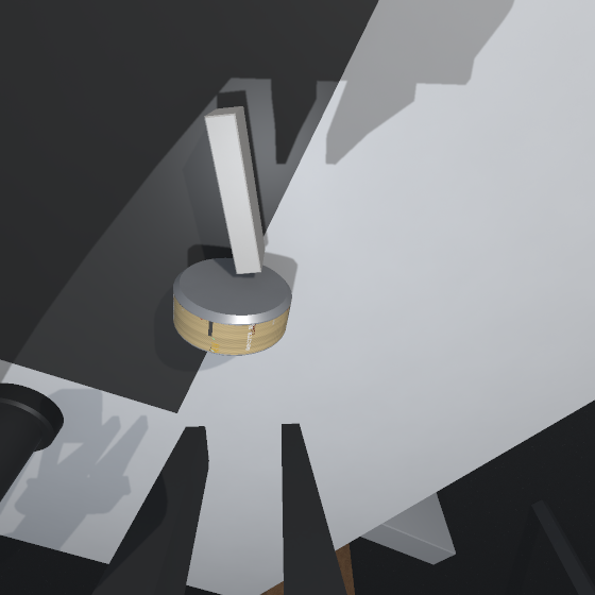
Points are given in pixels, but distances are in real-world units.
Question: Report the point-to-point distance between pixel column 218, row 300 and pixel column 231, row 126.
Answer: 0.106 metres.

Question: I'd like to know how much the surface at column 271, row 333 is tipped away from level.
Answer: 47 degrees.

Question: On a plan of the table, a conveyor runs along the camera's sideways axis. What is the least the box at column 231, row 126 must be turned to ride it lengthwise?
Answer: 85 degrees.

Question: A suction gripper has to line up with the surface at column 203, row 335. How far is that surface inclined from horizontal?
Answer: 19 degrees.

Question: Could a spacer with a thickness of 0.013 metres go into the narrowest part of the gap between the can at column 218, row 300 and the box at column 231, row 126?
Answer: No.

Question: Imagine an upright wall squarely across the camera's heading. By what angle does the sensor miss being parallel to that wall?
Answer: 57 degrees.

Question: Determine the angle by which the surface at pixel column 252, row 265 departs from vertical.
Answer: 90 degrees.

